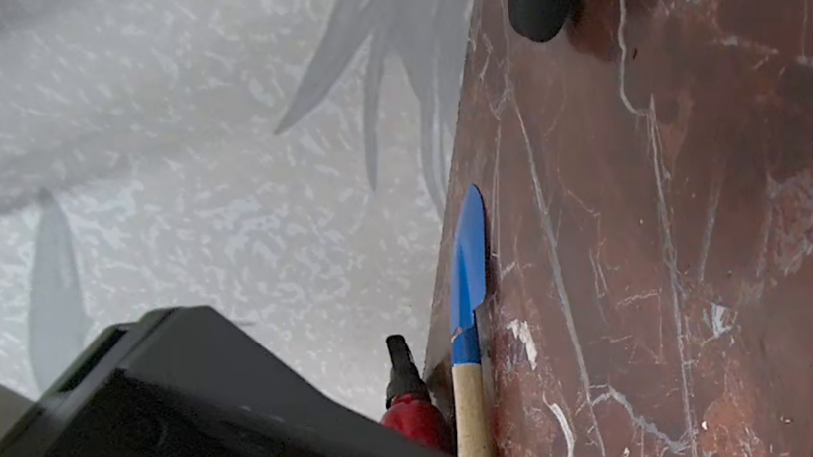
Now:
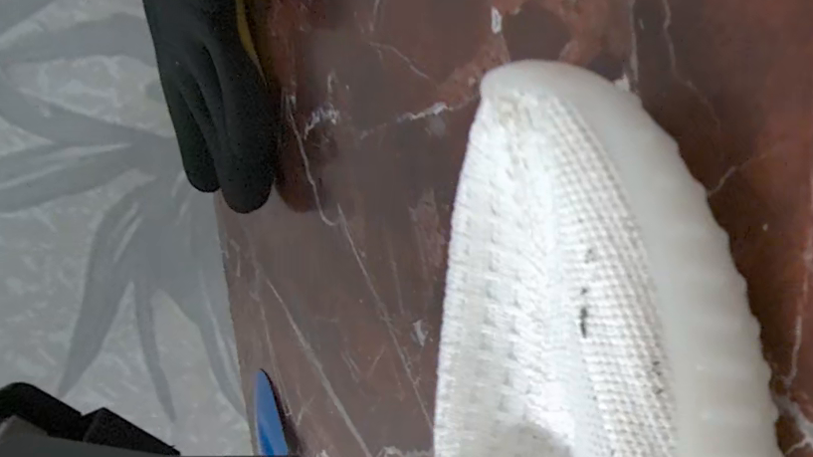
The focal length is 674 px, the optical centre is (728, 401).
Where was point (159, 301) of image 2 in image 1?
[391, 62]
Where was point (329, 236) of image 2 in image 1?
[624, 120]
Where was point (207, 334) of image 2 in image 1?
[426, 112]
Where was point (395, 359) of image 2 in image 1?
[666, 318]
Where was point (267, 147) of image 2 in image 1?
out of view
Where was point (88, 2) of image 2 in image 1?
out of view
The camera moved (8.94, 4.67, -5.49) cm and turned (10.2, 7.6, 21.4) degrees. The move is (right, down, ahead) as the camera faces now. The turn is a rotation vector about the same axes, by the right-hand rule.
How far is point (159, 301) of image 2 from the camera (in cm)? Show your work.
Same point in image 1: (391, 62)
Lens distortion: small, but non-square pixels can throw off triangulation
Depth by eye ≈ 54.8 cm
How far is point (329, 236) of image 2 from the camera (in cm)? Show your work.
Same point in image 1: (624, 120)
Lens distortion: small, but non-square pixels can throw off triangulation
Depth by eye ≈ 32.3 cm
